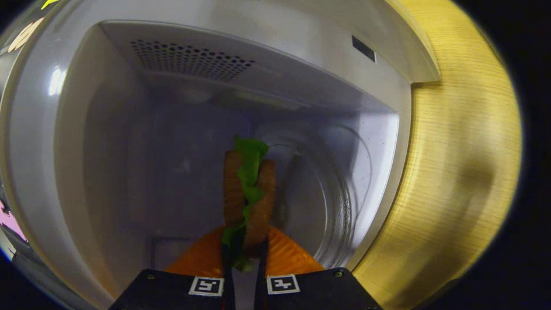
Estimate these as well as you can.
### Compute the depth of point (369, 49) in camera coordinates. [inches]
3.3 inches

### Distance from camera to point (352, 64): does it exceed 2 inches?
Yes

### What margin of depth does point (366, 218) have over point (259, 213)? [inches]
1.2 inches

### what is distance between point (383, 131) and point (259, 213)
[inches]
4.5 inches

### What's the z-distance of point (383, 131) from the camera? [inches]
5.1 inches

